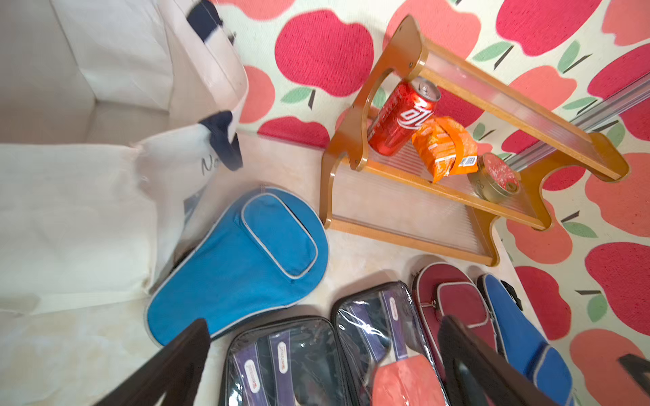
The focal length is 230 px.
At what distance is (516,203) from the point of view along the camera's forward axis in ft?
1.657

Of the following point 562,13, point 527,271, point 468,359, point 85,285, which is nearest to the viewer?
point 468,359

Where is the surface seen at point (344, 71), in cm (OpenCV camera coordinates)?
(4.6, -23.2, 44.1)

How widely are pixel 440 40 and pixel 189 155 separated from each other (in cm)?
46.0

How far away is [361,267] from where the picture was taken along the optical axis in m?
0.459

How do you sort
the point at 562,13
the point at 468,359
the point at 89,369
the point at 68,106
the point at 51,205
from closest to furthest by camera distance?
the point at 468,359, the point at 51,205, the point at 89,369, the point at 68,106, the point at 562,13

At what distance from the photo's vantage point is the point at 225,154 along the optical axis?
0.217 meters

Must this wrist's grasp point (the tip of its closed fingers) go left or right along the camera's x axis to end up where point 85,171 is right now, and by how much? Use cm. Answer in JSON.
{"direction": "left", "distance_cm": 15.4}

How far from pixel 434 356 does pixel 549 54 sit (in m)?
0.600

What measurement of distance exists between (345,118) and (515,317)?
1.835 feet

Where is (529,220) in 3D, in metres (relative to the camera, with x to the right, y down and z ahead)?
(0.444, 0.043, 0.485)

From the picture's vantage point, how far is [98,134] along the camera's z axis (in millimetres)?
390

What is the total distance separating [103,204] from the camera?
16.9cm

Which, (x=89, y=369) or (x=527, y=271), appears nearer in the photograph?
(x=89, y=369)

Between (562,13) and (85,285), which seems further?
(562,13)

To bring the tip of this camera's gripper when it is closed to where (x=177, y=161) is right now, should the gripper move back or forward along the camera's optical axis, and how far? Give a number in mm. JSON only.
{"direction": "forward", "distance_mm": 97}

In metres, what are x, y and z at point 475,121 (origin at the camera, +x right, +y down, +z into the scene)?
(0.400, -0.189, 0.590)

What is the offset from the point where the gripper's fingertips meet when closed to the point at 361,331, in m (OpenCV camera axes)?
(0.067, 0.154, 0.281)

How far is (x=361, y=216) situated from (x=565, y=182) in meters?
0.602

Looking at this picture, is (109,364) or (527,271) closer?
(109,364)

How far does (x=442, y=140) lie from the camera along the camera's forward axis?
16.04 inches

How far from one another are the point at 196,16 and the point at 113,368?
1.316 feet

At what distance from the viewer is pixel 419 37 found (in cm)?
27.4

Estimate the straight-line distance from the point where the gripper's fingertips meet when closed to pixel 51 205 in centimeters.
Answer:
19.5

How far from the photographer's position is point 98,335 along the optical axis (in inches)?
10.73

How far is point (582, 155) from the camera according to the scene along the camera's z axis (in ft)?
1.234

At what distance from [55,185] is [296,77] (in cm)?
38.2
